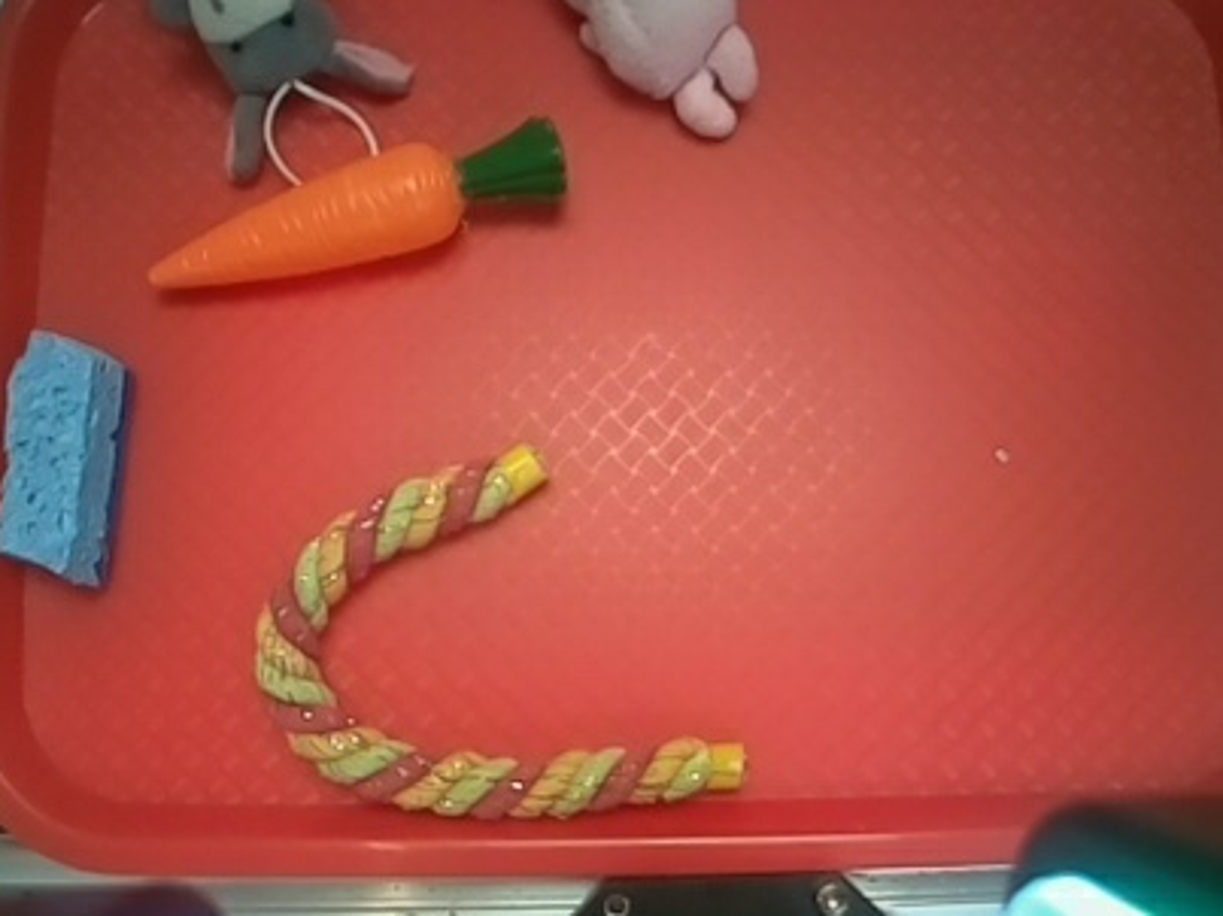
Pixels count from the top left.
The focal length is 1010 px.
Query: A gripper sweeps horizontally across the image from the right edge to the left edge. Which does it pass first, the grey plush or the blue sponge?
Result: The grey plush
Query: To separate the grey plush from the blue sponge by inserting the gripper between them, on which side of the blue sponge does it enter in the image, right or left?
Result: Right
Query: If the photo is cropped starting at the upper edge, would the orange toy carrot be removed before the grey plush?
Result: No
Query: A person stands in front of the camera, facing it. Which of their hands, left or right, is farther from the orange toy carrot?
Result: Left
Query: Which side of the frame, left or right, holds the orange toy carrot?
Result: Left
